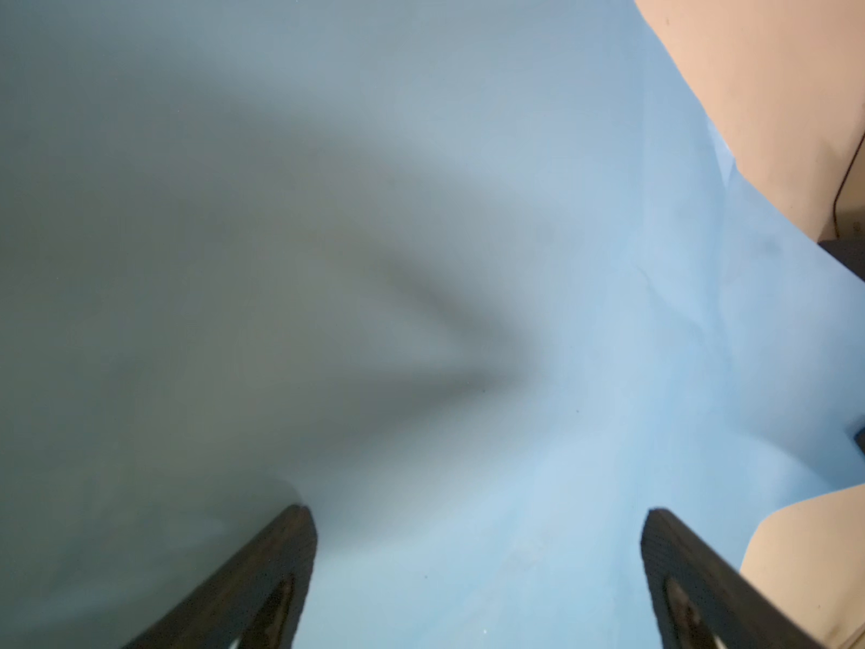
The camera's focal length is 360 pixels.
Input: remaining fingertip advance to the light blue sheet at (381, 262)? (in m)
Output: roughly 0.038 metres
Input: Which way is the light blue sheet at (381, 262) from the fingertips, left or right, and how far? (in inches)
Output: 1.1 inches left
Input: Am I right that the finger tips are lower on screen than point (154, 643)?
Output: no
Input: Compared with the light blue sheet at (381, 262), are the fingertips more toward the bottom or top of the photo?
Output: bottom
